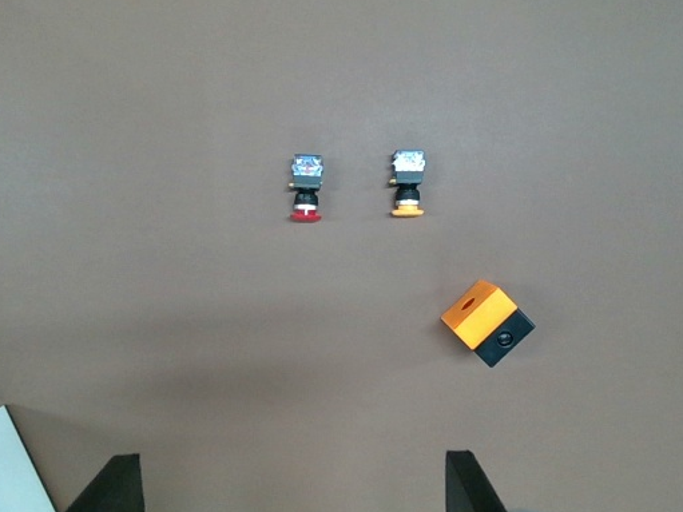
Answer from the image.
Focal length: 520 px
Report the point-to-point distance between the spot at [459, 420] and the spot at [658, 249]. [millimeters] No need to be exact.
337 mm.
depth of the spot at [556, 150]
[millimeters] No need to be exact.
653 mm.
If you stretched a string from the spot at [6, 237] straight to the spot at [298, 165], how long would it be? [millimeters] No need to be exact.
389 mm.
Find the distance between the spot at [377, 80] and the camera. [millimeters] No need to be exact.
640 mm.
